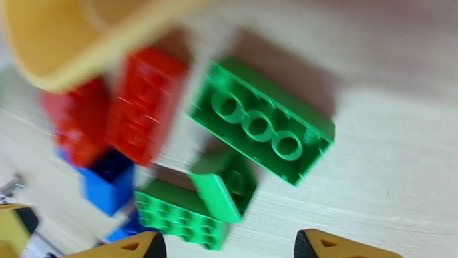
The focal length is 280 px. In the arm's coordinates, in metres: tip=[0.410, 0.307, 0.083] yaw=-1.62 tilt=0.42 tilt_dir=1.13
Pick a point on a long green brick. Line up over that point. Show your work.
Long green brick: pixel (260, 119)
Going straight down, the gripper lands at: (279, 157)
Offset right in the image ≈ -0.006 m
Offset up in the image ≈ 0.028 m
Image right, in the arm's axes = (cos(yaw), sin(yaw)) = (cos(-1.62), sin(-1.62)) = (-0.049, -0.999)
Image up, in the arm's axes = (-sin(yaw), cos(yaw)) = (0.999, -0.049)
Move = offset right × image right + offset up × image up = -0.006 × (-0.049, -0.999) + 0.028 × (0.999, -0.049) = (0.028, 0.005) m
Target = tip + move = (0.410, 0.307) + (0.028, 0.005) = (0.438, 0.312) m
Distance to move = √(0.028² + 0.005²) = 0.028 m
Lined up to begin with (within 0.02 m)? 0.028 ≥ 0.02, so no
